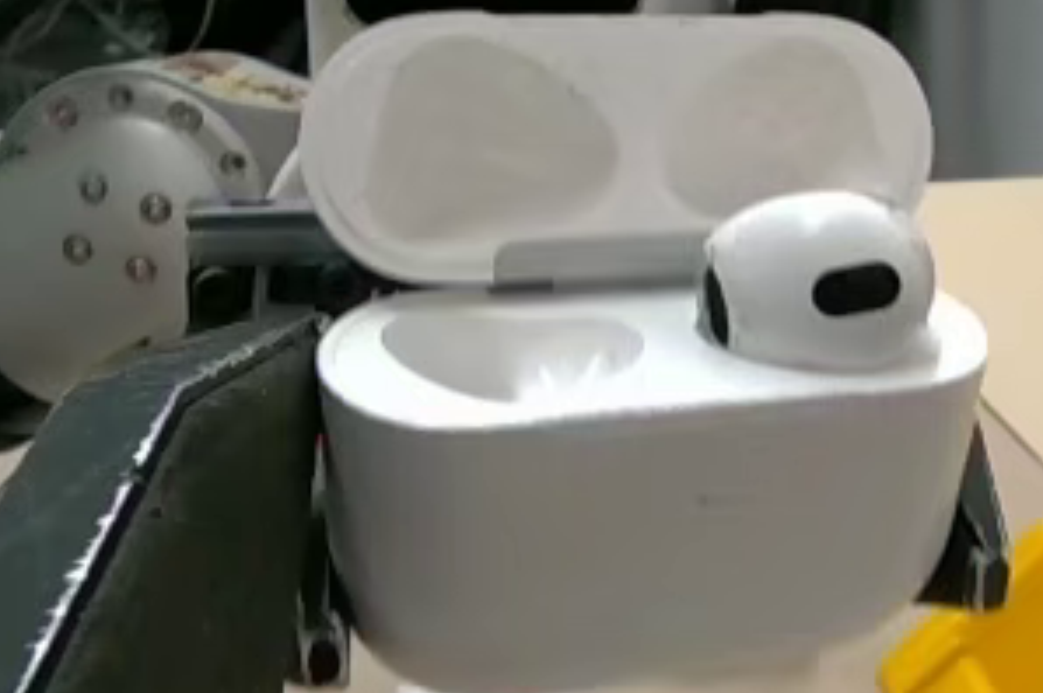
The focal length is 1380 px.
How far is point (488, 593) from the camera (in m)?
0.10
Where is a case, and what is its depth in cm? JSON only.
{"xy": [579, 502], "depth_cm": 10.0}
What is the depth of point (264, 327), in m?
0.10
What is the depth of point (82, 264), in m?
0.25
